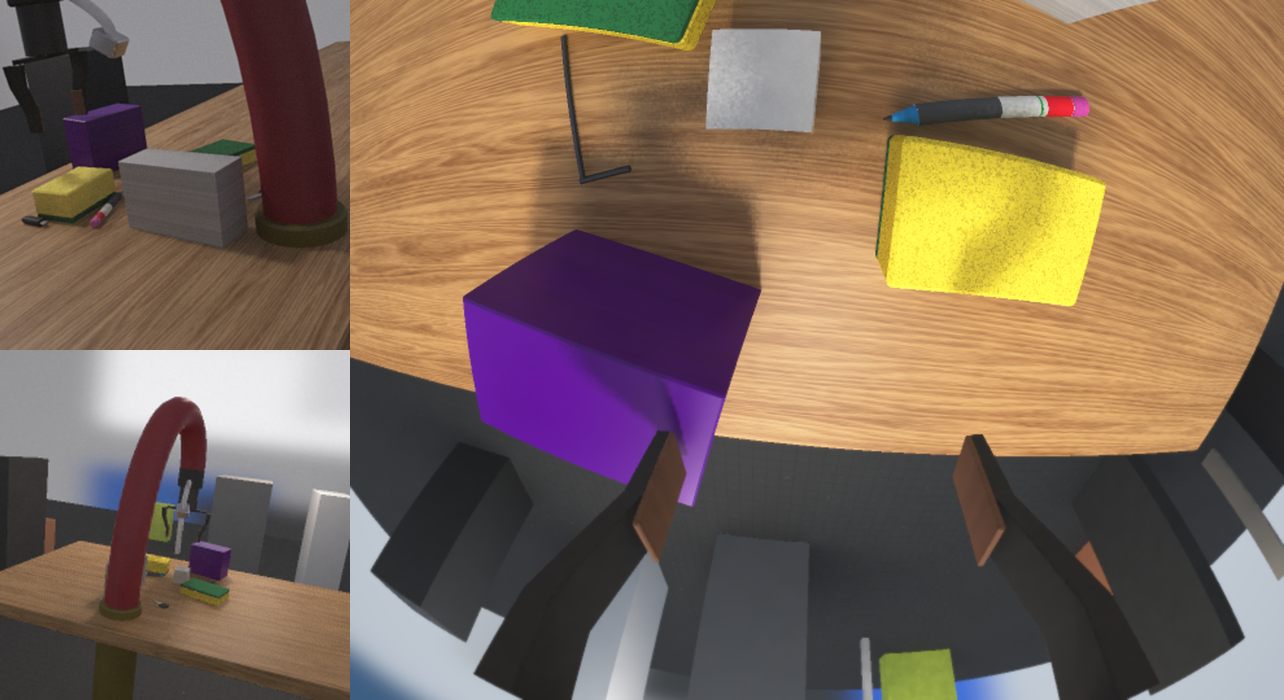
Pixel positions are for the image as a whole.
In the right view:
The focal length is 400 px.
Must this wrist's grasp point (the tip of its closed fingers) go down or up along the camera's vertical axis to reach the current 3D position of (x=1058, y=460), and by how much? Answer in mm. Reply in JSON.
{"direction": "down", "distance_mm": 361}

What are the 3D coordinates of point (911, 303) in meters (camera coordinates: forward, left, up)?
(0.195, -0.047, 0.023)

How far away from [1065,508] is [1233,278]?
5.319 feet

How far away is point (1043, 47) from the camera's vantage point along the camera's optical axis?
12.6 cm

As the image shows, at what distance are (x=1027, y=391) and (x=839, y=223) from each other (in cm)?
15.2

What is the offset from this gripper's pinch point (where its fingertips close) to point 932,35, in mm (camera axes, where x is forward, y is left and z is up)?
(6, -48, 168)

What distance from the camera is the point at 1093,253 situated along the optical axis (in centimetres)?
17.7

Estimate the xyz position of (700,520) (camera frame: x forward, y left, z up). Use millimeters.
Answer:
(1404, 450, -653)

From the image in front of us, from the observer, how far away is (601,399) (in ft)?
0.395

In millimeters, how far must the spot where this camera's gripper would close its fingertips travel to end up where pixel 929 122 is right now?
138

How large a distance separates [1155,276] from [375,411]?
289.3cm

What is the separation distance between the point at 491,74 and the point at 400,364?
274mm

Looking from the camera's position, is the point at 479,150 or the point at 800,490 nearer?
the point at 479,150

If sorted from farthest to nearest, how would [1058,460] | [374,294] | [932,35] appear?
[1058,460]
[374,294]
[932,35]

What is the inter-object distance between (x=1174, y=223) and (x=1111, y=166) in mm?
64

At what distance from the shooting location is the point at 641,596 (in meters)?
1.356

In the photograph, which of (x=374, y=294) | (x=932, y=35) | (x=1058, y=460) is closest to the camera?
(x=932, y=35)

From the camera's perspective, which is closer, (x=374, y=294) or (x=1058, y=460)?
(x=374, y=294)

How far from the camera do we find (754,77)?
11.2 cm

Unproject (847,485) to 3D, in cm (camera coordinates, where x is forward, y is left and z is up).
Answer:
(127.6, -10.1, -44.7)

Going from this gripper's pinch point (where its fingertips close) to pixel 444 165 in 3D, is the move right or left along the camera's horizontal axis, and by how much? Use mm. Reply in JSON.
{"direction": "left", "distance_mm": 221}

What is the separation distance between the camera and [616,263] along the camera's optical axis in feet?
0.524

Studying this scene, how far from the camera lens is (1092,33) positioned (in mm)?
117

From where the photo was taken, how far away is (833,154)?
0.159 metres

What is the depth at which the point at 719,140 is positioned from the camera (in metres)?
0.156

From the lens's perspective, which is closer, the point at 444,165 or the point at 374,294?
the point at 444,165

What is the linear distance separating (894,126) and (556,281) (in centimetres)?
15.2
